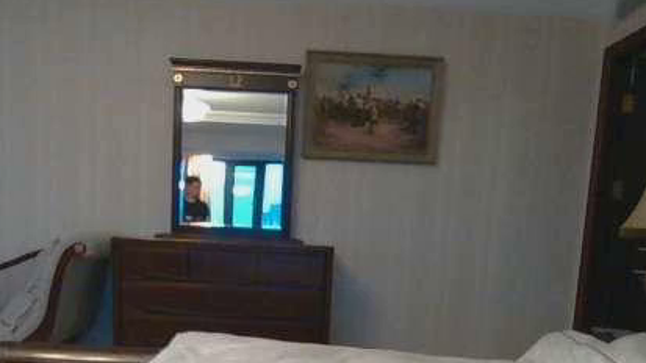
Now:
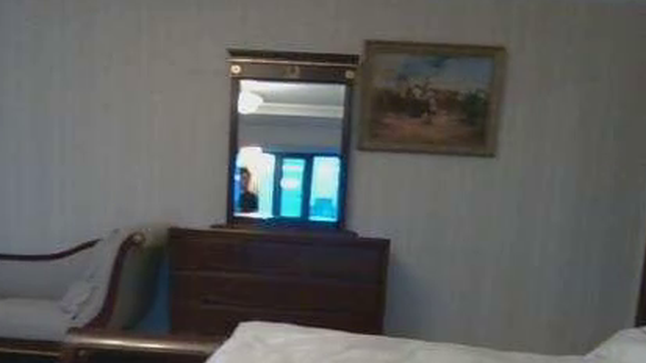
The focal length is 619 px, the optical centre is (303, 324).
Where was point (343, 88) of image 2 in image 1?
[286, 97]
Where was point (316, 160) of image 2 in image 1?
[268, 167]
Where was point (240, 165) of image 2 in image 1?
[188, 173]
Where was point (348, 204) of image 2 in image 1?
[293, 212]
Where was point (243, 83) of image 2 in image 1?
[186, 92]
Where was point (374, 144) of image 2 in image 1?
[318, 153]
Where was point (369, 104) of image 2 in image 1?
[312, 112]
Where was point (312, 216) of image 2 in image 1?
[257, 225]
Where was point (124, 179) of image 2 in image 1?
[66, 188]
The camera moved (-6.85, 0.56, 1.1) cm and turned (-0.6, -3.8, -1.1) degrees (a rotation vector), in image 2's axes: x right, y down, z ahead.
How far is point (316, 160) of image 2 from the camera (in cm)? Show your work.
In image 1: (268, 167)
Lens distortion: small
Corrected for the turn = (268, 167) rotated by (0.6, 3.8, 1.1) degrees = (312, 160)
Disparity in x = 312 - 316 = -4 px, too small to triangulate
Estimated depth ~ 357.9 cm
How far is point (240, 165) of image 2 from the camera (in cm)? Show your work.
In image 1: (188, 173)
Lens distortion: small
Corrected for the turn = (188, 173) rotated by (0.6, 3.8, 1.1) degrees = (233, 166)
Disparity in x = 233 - 240 = -7 px, too small to triangulate
Estimated depth ~ 358.6 cm
